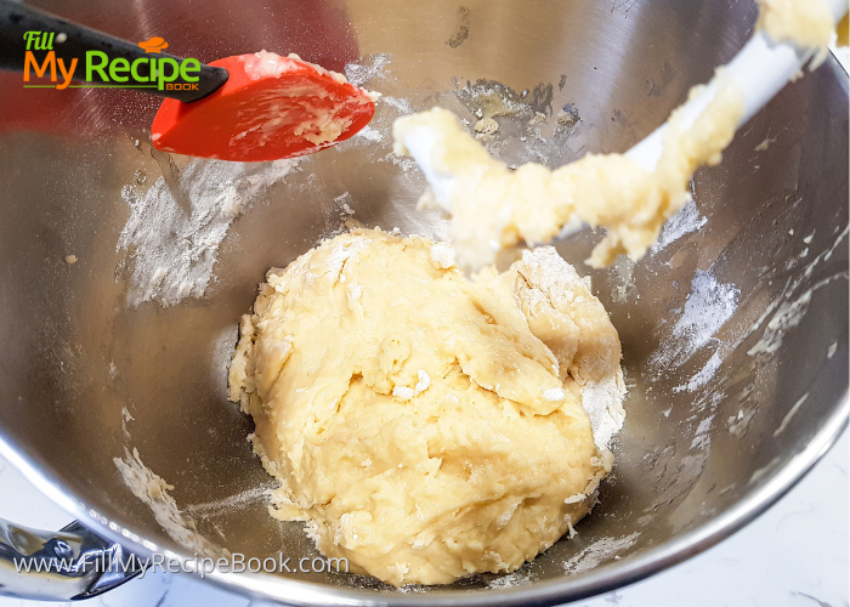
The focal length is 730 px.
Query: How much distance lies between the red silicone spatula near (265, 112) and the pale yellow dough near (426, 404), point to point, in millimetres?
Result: About 115 mm apart.
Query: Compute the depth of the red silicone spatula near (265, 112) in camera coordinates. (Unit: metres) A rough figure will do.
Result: Around 0.25 m.
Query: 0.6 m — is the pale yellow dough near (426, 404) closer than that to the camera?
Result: Yes.
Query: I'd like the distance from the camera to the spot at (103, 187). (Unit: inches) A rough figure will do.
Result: About 10 in from the camera.
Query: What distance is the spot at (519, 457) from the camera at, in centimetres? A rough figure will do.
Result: It's 24 cm away.
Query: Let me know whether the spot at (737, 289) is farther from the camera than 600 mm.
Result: No.
